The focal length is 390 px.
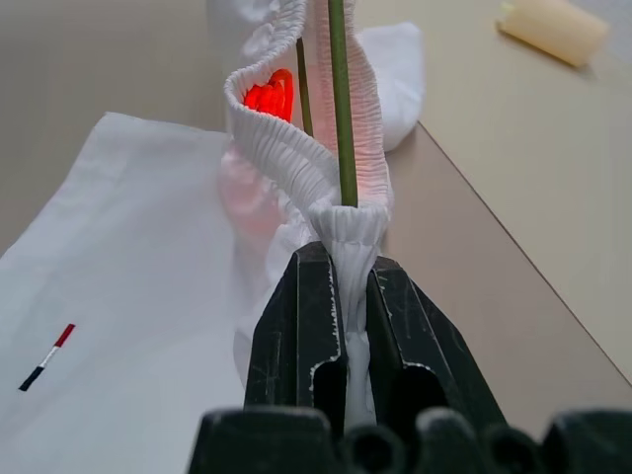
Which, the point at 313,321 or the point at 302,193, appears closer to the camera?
the point at 313,321

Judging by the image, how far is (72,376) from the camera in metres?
0.203

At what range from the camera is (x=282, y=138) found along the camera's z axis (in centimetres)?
10.2

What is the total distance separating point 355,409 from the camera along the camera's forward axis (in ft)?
0.227

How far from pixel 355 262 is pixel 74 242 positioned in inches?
9.05

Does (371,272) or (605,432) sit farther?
(371,272)

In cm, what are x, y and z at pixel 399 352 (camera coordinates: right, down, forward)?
(1.3, 1.8, 6.0)

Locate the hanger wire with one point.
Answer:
(341, 99)

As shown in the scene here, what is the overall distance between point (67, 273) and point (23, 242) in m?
0.035

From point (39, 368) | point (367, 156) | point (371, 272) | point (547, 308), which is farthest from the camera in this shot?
point (547, 308)

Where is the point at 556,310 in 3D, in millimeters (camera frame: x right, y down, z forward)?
(182, 55, 289)

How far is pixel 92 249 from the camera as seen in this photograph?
9.59 inches

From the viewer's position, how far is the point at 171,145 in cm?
29.9

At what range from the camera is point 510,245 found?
0.314 m

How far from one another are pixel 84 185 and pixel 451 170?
292mm

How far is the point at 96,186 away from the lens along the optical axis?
26.9cm

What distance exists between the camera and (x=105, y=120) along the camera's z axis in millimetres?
300
